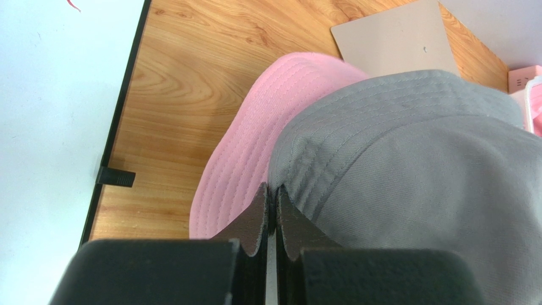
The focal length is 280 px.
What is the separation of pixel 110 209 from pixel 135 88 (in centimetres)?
10.9

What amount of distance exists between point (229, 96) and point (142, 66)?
88 millimetres

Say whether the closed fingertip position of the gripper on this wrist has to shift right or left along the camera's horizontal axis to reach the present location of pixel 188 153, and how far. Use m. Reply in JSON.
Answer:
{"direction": "left", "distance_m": 0.085}

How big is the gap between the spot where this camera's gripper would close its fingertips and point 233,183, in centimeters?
3.1

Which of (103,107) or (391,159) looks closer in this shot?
(391,159)

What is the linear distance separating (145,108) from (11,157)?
109 millimetres

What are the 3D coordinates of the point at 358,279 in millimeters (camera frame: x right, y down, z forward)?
(9, 14, 31)

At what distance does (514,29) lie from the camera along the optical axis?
0.581 m

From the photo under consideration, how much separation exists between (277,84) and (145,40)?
152 millimetres

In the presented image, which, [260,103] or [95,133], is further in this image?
[95,133]

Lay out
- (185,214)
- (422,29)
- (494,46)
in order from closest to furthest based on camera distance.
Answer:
(185,214) < (422,29) < (494,46)

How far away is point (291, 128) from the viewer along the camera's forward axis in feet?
0.533

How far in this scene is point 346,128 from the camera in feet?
0.541

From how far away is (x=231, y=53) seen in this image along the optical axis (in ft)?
0.984

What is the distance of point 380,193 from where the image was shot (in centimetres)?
15.5

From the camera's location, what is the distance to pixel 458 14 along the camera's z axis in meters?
0.560

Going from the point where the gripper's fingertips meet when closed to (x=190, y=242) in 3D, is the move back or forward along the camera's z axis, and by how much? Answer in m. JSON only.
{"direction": "back", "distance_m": 0.115}

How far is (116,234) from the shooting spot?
238 mm

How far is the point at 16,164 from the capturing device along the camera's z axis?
0.163m

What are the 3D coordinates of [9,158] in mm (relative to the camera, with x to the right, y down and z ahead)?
(-157, 2, 161)

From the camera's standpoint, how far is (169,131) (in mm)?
264

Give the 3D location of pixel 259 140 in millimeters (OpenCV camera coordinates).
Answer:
(-10, -9, 175)

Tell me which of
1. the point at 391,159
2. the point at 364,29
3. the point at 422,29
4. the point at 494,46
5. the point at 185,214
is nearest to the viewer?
the point at 391,159

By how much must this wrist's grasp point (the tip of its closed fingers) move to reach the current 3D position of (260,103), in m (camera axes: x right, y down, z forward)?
(-0.009, -0.053, 0.032)

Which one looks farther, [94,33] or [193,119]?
[193,119]

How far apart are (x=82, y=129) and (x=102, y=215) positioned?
0.261ft
